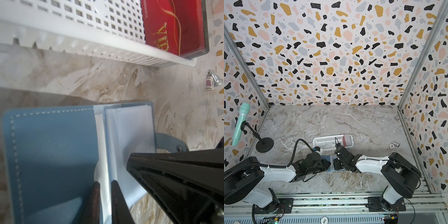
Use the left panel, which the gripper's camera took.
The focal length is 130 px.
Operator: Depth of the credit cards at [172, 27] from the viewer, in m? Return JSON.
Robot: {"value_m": 0.149}
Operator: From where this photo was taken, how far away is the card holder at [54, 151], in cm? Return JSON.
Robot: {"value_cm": 7.4}
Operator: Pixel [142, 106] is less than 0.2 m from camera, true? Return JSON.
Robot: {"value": true}
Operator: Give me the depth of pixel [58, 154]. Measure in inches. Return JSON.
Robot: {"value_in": 3.0}
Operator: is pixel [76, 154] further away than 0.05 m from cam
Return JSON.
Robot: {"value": true}
